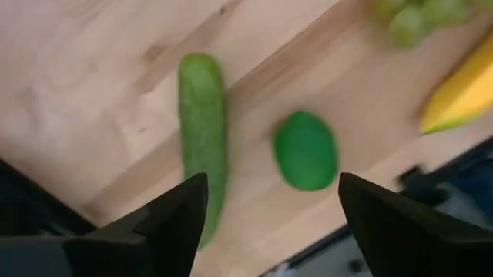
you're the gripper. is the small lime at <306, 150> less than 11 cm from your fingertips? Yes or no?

Yes.

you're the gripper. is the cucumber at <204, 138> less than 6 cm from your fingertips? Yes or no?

No.

